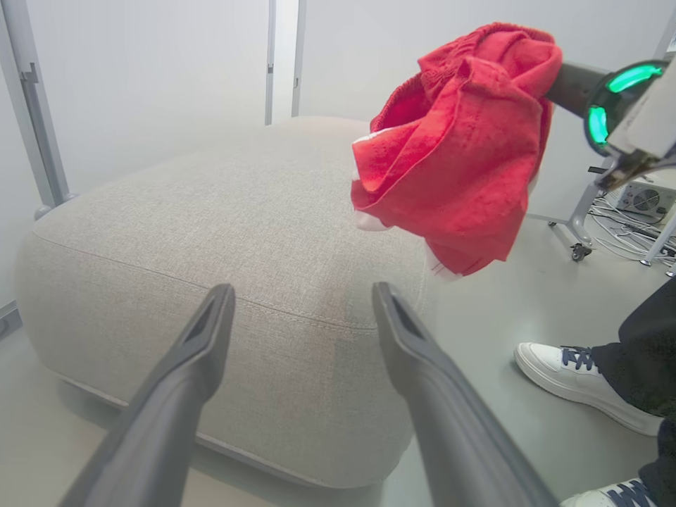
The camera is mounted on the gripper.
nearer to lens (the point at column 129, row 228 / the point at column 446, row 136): the point at column 446, row 136
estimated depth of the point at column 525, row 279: 110.4 cm
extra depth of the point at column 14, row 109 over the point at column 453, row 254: 34.7 cm
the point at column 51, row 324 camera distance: 40.6 cm
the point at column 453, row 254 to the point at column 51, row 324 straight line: 49.0 cm
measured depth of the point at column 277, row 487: 48.9 cm
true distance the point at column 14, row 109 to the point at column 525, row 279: 133.5 cm
